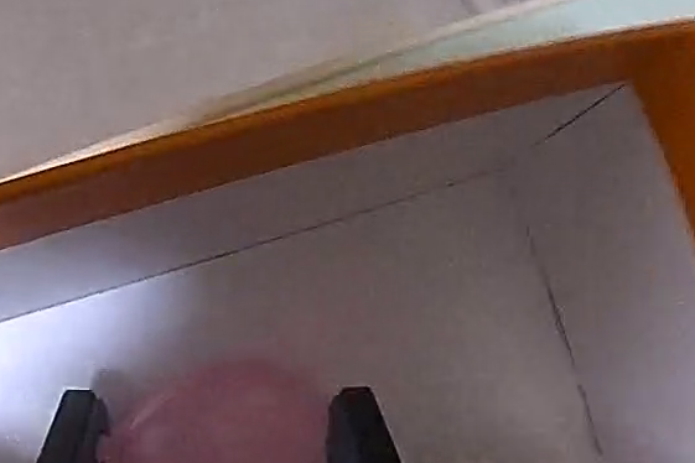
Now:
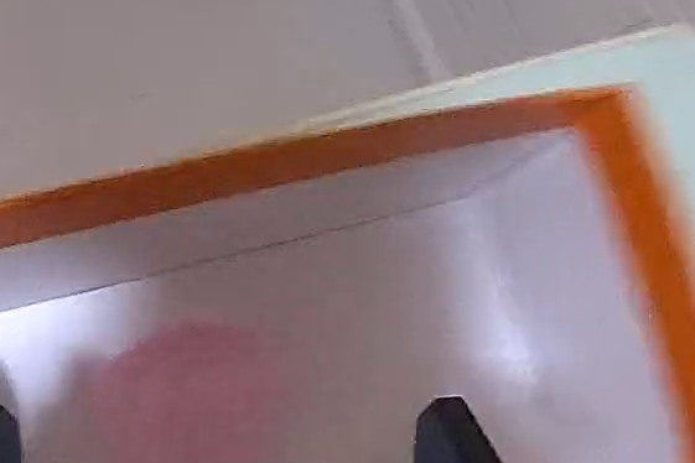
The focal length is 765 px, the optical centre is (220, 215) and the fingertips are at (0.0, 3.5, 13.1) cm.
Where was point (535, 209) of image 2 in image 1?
[592, 179]
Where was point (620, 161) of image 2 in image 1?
[688, 117]
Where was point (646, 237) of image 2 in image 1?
out of view
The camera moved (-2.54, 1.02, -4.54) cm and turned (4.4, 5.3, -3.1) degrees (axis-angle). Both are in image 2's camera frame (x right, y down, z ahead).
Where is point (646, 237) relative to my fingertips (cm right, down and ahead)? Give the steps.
Match in image 1: out of view, so can't triangulate
Estimated depth ≈ 14.7 cm
Right of the camera ≈ 9.2 cm
Down from the camera ≈ 0.5 cm
Offset = (right, down, depth) - fingertips = (9.2, 0.5, 14.7) - (0.0, 3.5, 13.1) = (9.2, -3.0, 1.6) cm
Between the fingers? no
